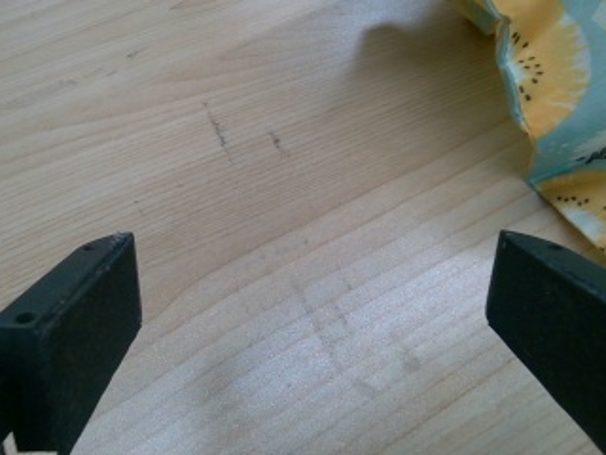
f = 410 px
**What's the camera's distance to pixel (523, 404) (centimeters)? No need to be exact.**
12 cm

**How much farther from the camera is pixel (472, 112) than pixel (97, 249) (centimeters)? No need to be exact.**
10 cm

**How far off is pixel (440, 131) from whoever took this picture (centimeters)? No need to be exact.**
18 cm

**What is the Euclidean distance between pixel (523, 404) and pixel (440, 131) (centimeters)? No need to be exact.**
10 cm

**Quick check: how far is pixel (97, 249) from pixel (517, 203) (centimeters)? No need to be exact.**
14 cm

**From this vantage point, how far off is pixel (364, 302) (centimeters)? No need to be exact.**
14 cm

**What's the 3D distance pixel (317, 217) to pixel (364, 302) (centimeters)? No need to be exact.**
4 cm

